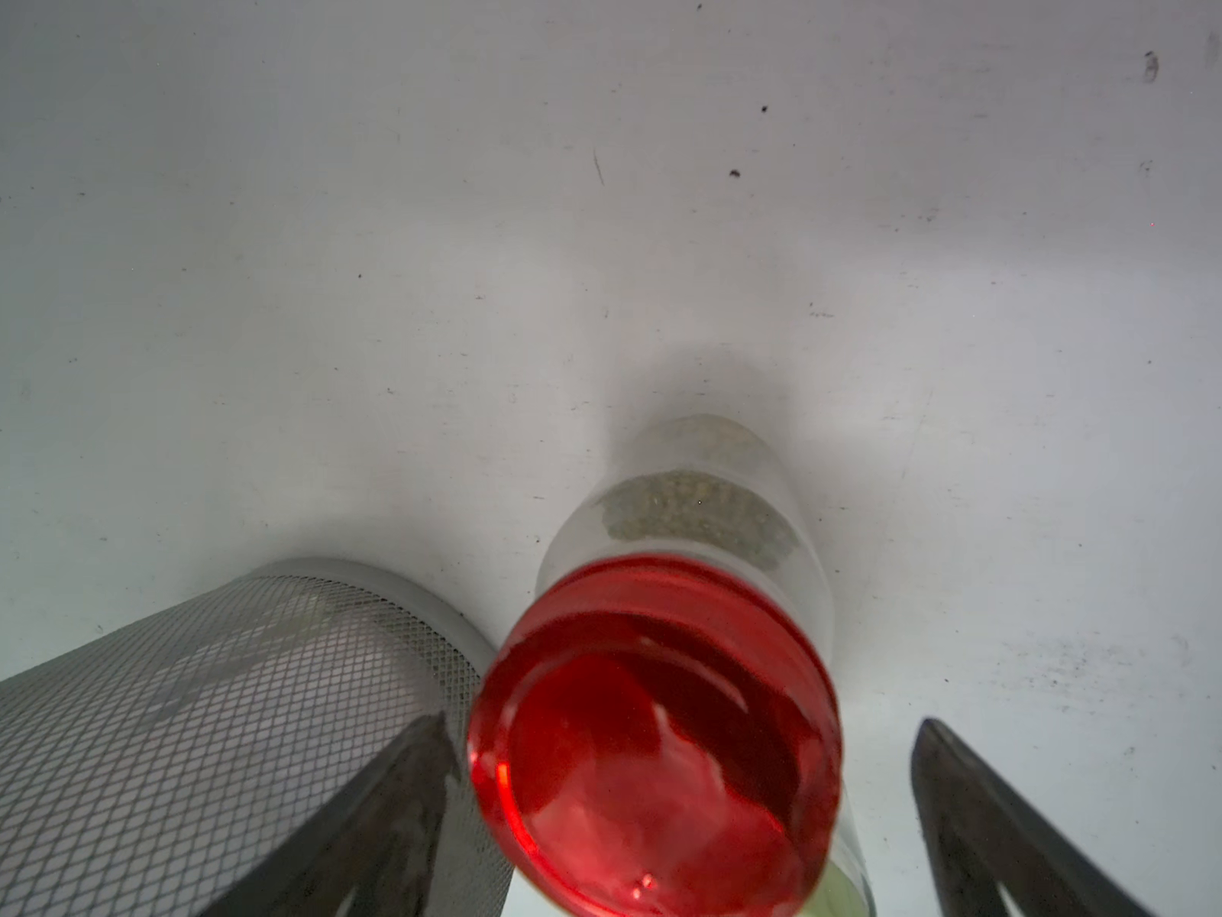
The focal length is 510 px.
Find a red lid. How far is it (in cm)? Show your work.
Position in the image: (657, 737)
Endpoints: (469, 735), (840, 735)
Size in the image = 840 - 469 = 371 px
Actual size ~ 6.2 cm
Depth = focal length * actual size / size in the image = 510 * 6.2 / 371 = 8.5 cm
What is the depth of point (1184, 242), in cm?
17.9
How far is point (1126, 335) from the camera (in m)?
0.19
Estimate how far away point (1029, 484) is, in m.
0.20
